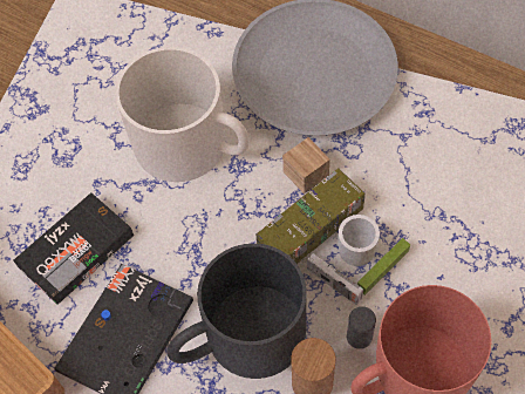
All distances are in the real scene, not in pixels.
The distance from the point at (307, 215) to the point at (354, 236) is 2 in.
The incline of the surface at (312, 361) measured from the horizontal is 0°.
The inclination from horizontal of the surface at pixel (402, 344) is 0°.
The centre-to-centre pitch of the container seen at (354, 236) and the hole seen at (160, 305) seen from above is 7 in.
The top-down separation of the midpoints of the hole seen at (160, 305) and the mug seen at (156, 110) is 7 in.
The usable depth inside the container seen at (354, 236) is 1 in.
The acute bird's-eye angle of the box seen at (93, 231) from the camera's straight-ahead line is 48°.
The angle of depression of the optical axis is 62°.
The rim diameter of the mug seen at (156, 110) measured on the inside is 3 in.
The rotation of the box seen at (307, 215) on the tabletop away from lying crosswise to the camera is 41°.
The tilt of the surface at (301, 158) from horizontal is 0°.
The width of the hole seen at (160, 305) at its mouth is 1 in.
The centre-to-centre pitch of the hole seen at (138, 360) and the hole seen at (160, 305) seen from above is 2 in.
